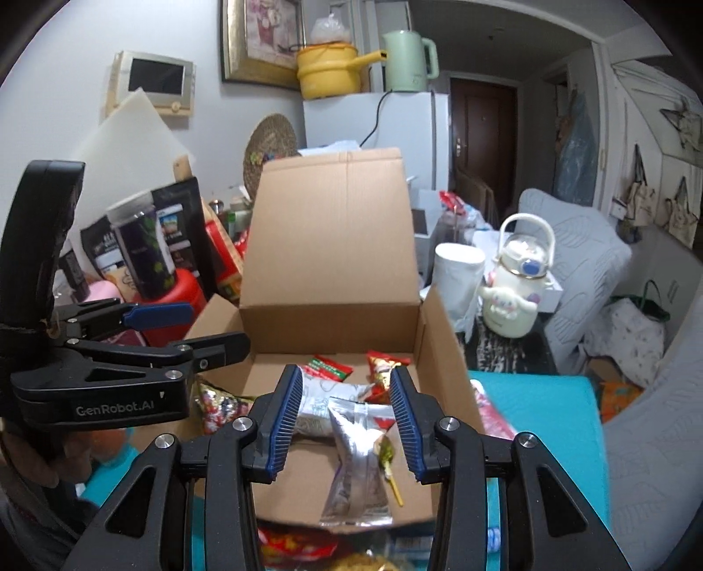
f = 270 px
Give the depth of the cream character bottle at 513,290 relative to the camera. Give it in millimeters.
333mm
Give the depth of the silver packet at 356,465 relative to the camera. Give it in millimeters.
200mm
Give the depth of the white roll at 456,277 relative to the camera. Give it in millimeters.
359mm
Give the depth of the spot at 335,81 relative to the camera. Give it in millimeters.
677mm
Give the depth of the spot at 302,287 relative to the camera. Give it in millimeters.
329mm
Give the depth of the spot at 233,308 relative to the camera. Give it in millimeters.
322mm
